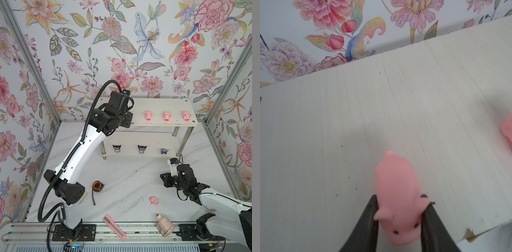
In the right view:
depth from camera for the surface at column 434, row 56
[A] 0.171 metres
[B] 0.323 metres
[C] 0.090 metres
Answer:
A
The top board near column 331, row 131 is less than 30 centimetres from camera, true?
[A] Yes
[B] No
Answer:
A
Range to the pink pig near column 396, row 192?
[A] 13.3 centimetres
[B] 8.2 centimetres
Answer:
B
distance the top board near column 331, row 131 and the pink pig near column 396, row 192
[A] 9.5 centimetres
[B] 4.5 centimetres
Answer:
A
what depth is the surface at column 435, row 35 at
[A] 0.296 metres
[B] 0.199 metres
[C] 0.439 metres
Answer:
C
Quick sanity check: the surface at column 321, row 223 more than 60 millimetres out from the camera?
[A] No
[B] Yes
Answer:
B
